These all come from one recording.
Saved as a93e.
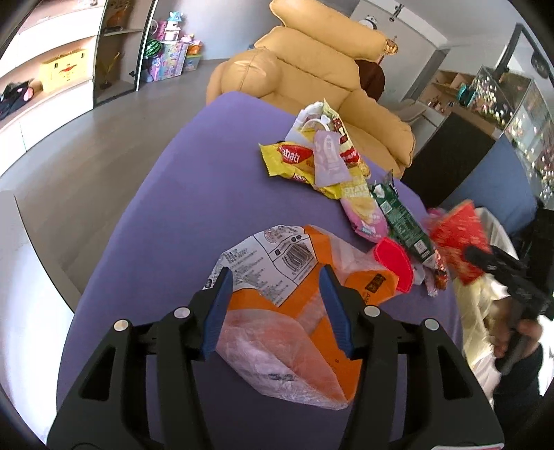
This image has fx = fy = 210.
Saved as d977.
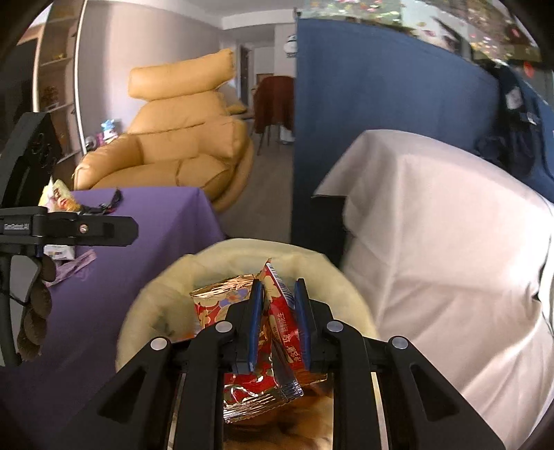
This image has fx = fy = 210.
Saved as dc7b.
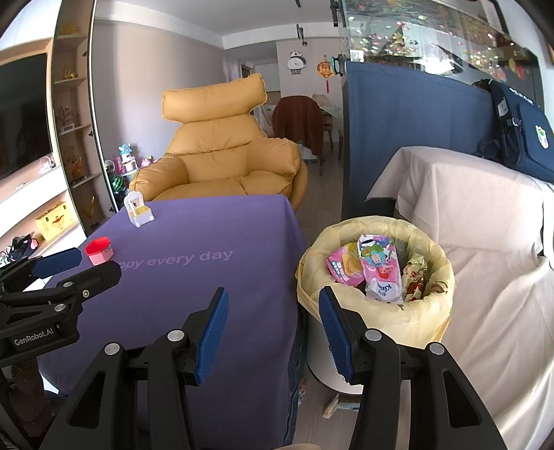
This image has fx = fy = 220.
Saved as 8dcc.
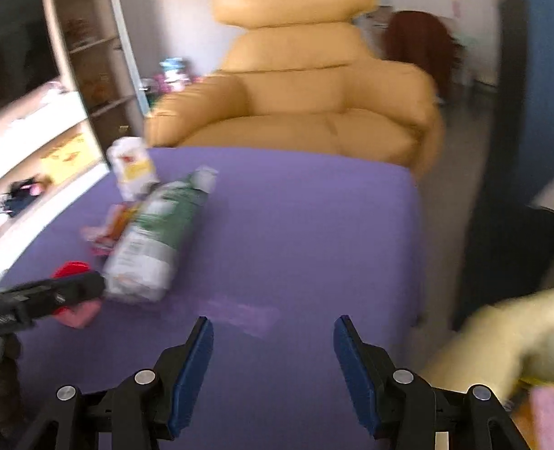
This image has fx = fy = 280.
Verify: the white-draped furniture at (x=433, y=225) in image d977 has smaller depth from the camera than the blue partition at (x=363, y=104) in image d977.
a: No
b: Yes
b

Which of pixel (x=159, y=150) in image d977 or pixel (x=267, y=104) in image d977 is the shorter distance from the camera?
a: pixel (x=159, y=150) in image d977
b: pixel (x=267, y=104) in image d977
a

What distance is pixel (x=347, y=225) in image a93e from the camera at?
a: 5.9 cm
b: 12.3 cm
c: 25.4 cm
c

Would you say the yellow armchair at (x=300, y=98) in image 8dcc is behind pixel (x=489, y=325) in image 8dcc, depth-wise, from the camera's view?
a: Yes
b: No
a

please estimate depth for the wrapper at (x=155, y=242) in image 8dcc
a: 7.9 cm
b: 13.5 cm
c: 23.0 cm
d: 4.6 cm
c

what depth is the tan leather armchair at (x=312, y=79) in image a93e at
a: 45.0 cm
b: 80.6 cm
b

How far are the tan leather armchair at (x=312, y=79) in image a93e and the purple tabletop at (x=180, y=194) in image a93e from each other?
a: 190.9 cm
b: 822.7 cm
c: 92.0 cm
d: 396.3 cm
c

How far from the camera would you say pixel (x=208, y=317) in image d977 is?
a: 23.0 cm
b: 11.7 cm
b

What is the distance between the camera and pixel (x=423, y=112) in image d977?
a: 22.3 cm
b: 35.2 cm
b

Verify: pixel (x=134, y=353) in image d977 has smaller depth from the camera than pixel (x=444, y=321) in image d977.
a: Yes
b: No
a

